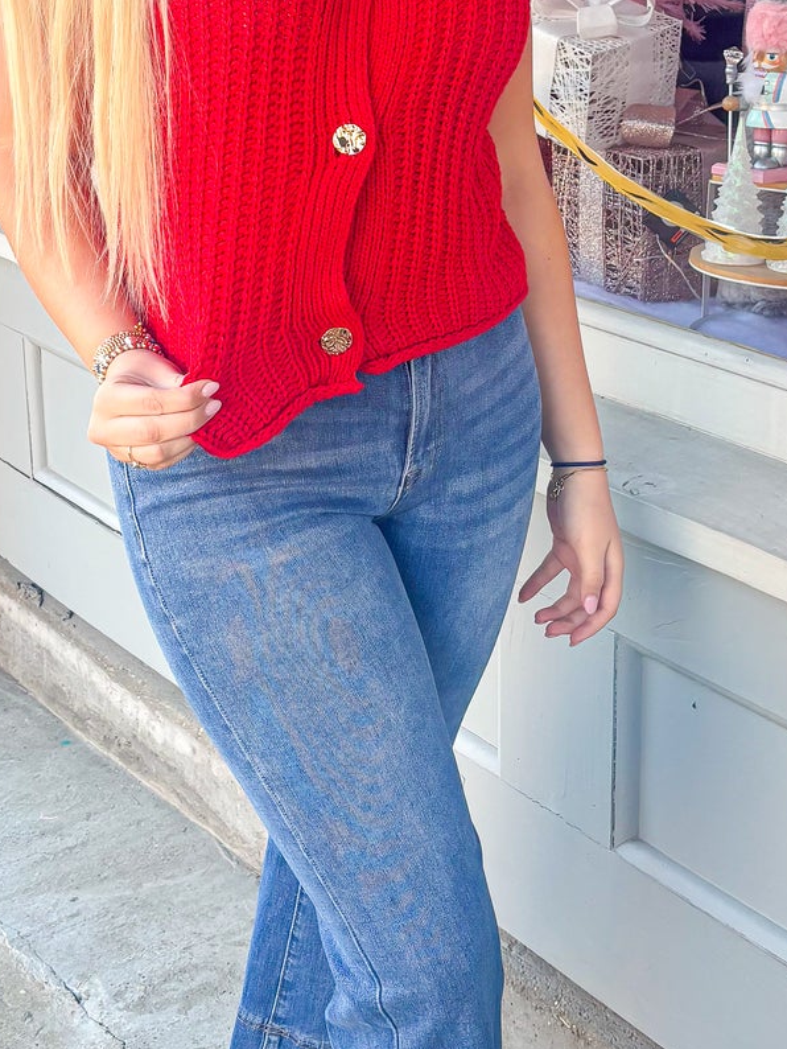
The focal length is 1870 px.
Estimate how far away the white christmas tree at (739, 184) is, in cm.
213.3
